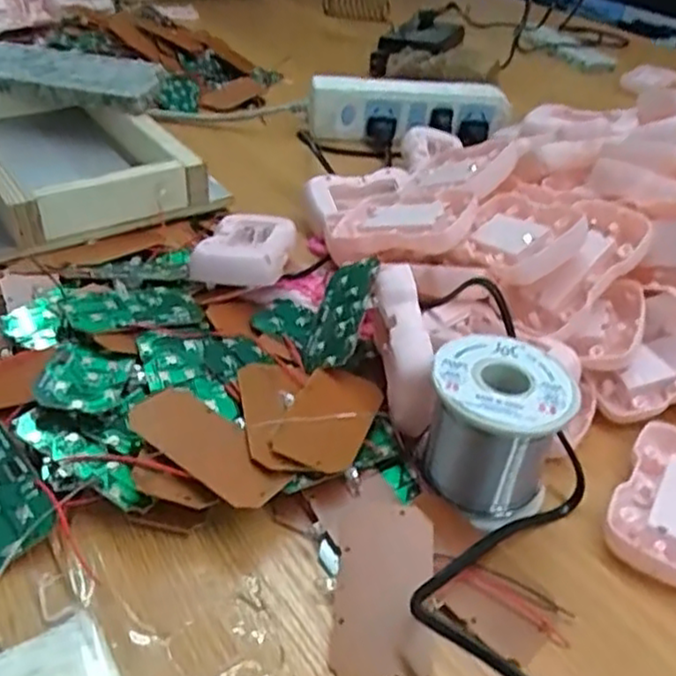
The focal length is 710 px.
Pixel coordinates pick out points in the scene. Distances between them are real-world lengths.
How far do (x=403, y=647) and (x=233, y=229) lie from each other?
28.8cm

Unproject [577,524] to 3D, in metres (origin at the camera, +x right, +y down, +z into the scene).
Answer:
(0.108, 0.085, 0.320)

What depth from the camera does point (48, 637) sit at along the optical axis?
0.254 metres

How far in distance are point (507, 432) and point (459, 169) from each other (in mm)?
252

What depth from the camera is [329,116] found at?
673 mm

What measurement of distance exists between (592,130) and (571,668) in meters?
0.357

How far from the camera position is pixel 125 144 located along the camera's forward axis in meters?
0.626

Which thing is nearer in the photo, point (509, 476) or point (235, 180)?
point (509, 476)

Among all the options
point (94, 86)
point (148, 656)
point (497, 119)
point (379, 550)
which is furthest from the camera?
point (497, 119)

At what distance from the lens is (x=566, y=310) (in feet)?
1.249

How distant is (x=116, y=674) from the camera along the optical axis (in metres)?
0.248

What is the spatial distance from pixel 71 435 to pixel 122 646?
98 millimetres

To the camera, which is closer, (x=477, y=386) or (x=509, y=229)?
(x=477, y=386)

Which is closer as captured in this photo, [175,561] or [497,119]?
[175,561]

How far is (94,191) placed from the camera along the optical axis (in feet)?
1.562

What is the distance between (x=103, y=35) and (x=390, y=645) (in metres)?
0.736

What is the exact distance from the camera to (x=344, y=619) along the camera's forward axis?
26.9cm

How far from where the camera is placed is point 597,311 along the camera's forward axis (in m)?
0.381

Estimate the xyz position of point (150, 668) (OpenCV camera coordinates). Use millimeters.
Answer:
(-67, 117, 251)

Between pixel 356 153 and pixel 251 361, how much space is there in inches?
13.86

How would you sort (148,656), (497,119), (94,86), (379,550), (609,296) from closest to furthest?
(148,656) → (379,550) → (609,296) → (94,86) → (497,119)

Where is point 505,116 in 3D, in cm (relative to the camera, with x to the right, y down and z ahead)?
(16.3, -21.5, 68.8)

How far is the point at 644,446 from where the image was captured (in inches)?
13.76
